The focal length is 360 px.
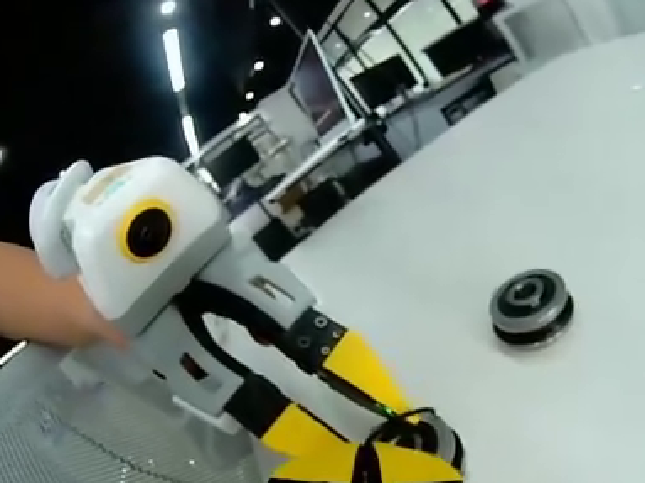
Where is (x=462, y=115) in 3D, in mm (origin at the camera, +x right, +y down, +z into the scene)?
(831, -789, 1963)

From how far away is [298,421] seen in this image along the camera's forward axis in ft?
0.408

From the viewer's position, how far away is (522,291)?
15.3 cm

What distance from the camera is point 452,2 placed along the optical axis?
2837mm

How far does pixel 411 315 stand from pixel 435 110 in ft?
6.531

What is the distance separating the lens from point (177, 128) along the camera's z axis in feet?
14.196

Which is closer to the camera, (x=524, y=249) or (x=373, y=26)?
(x=524, y=249)

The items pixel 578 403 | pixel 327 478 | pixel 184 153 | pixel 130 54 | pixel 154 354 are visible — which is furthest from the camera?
pixel 184 153

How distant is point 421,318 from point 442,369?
0.054 metres

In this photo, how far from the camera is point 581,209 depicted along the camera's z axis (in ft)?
0.661

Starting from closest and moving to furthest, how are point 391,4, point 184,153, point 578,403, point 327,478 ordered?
point 327,478
point 578,403
point 391,4
point 184,153

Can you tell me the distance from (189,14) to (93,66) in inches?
36.03

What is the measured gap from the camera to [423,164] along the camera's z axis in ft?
1.946

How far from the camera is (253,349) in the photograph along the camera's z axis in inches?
14.30

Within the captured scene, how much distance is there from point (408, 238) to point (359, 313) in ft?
0.361

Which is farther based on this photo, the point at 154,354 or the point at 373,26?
the point at 373,26

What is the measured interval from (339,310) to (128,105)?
3.842m

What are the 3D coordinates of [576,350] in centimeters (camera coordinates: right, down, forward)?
(11.1, 4.8, 12.3)

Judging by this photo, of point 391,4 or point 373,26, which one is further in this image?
point 373,26

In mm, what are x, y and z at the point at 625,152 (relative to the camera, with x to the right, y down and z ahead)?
(254, -84, 216)

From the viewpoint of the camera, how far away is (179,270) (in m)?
0.154

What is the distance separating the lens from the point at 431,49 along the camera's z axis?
3031 millimetres

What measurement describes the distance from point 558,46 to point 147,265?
1884 millimetres
